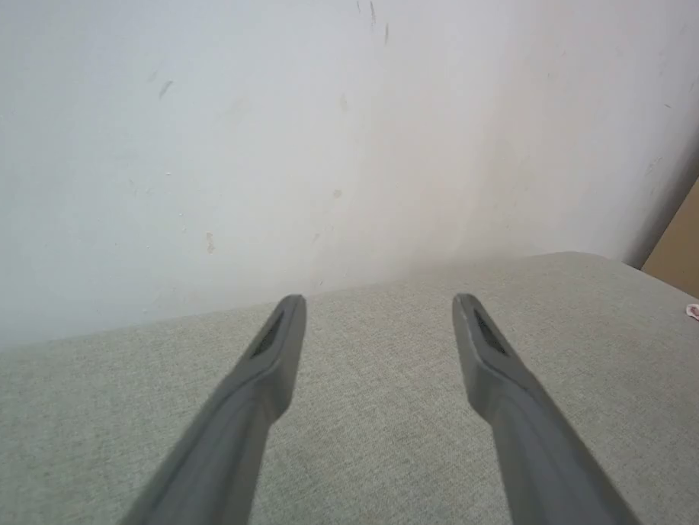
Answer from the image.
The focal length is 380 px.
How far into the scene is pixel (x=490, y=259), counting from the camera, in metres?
Around 0.594 metres.
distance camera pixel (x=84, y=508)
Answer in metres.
Around 0.151 metres.
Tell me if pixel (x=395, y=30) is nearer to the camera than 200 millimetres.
no
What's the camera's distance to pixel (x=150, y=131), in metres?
0.283 metres or so.
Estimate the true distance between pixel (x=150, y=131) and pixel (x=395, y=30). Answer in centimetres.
Approximately 21.6 centimetres.
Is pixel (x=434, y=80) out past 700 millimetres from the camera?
no
